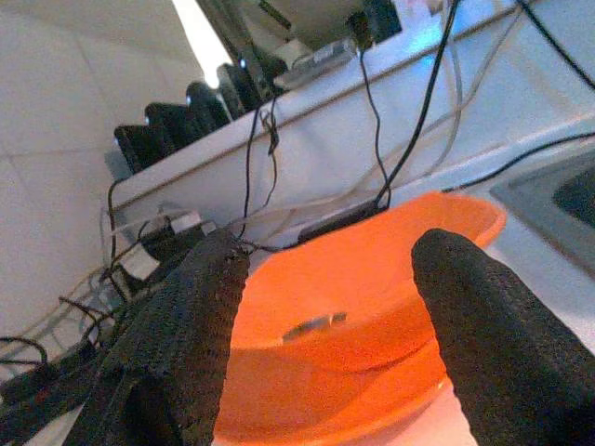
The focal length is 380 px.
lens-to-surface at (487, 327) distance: 0.069 m
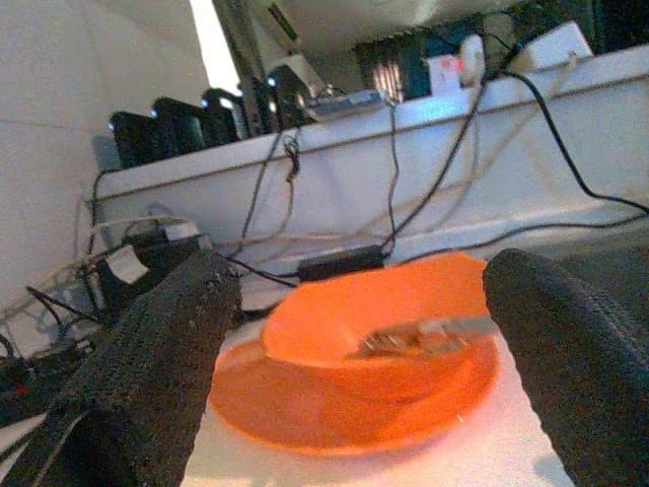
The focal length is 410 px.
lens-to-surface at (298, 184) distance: 0.664 m
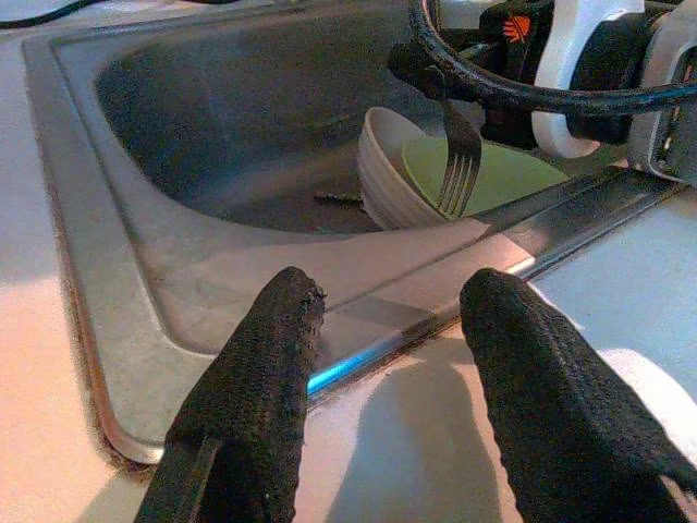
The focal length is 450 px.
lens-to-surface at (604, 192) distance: 0.171 m
